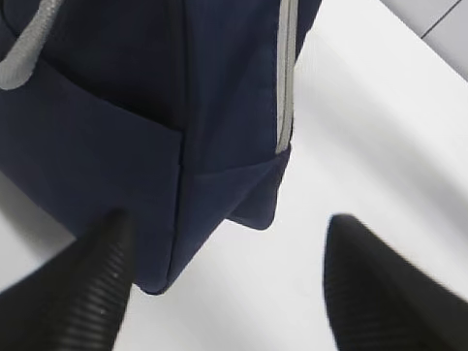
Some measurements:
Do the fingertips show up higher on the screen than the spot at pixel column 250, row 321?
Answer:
yes
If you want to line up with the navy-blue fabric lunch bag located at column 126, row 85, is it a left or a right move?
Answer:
left
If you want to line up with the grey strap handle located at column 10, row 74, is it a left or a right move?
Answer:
left
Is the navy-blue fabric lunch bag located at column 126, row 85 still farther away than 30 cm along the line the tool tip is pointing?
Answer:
no
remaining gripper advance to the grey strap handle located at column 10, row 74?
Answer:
12.6 cm
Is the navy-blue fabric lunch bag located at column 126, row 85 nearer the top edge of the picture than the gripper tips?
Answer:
yes
